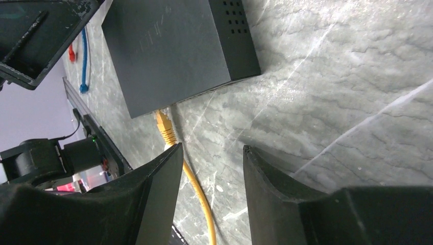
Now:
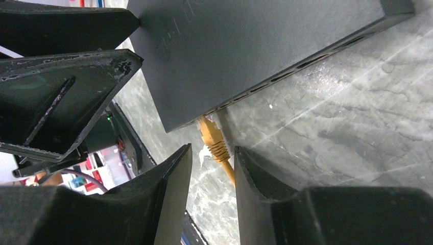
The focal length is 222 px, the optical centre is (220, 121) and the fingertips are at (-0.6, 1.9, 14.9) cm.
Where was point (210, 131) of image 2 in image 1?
[162, 120]
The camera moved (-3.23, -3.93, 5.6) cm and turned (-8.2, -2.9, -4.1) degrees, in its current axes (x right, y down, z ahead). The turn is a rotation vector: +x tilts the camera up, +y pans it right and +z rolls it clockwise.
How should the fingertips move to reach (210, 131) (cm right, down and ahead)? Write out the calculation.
Match in image 1: (162, 120)
Lens distortion: small
Corrected for the turn = (162, 120) rotated by (8.2, 2.9, 4.1) degrees = (175, 84)
Shift in y = 84 − 131 = -47 px
Pixels from centre = 84 − 121 = -37 px
Depth = (focal length × move down − pixels from centre × move ahead) ÷ shift = (222 × (-3.93) − (-37) × 5.6) ÷ (-47) = (-872.46 − (-207.2)) ÷ (-47) = -665.26 ÷ (-47) = 14.2 cm
Right of the camera = (x − centre x) × depth ÷ focal length = (210 − 220) × 14.2 ÷ 222 = -0.6 cm
Down from the camera = (y − centre y) × depth ÷ focal length = (131 − 121) × 14.2 ÷ 222 = 0.6 cm
Offset = (right, down, depth) − fingertips = (-0.6, 0.6, 14.2) − (-0.6, 1.9, 14.9) = (0.0, -1.3, -0.7) cm
Between the fingers? maybe
